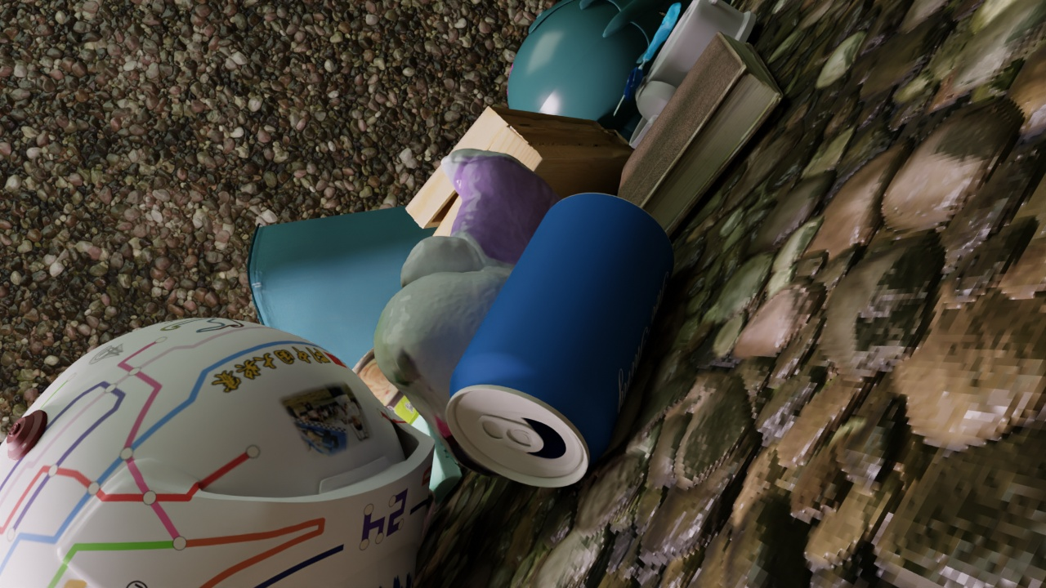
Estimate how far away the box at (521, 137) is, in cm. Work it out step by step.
Edge pixels: (406, 207), (631, 149)
True size ≈ 22.4 cm
Apparent size = √((631 − 406)² + (207 − 149)²) = 232 px
Focal length ≈ 750 px
Depth = focal length × true size ÷ apparent size = 750 × 22.4 ÷ 232 = 72.4 cm
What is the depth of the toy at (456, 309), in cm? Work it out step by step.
Edge pixels: (522, 163), (452, 454)
True size ≈ 19.2 cm
Apparent size = √((522 − 452)² + (454 − 163)²) = 299 px
Depth = focal length × true size ÷ apparent size = 750 × 19.2 ÷ 299 = 48.2 cm
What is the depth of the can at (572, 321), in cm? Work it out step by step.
Edge pixels: (608, 194), (506, 477)
True size ≈ 15.3 cm
Apparent size = √((608 − 506)² + (477 − 194)²) = 301 px
Depth = focal length × true size ÷ apparent size = 750 × 15.3 ÷ 301 = 38.1 cm
